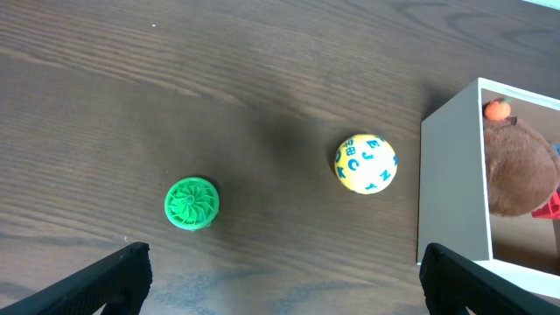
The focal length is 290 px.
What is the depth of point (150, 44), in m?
0.365
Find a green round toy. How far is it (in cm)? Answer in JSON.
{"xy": [192, 203], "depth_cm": 27.6}
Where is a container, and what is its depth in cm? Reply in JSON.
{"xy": [451, 188], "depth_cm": 29.0}
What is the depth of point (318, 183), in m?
0.332
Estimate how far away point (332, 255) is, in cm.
30.5
